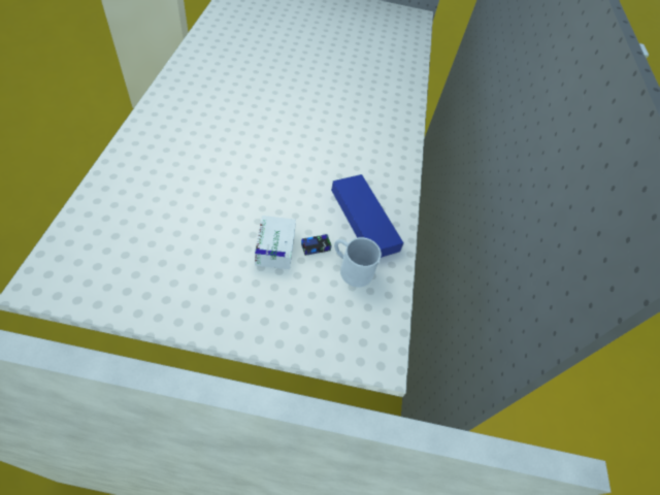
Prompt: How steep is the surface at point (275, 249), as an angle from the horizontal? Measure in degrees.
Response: Around 0 degrees

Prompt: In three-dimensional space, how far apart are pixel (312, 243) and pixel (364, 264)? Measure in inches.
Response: Around 5 inches

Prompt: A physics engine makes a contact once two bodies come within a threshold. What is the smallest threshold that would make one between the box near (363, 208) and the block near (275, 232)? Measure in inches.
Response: Around 6 inches

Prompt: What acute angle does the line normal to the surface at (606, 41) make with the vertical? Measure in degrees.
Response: Around 90 degrees

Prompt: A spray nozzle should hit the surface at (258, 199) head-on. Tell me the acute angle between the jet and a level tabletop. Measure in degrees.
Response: Around 90 degrees

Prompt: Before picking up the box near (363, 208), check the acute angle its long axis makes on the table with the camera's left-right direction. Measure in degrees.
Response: Around 67 degrees

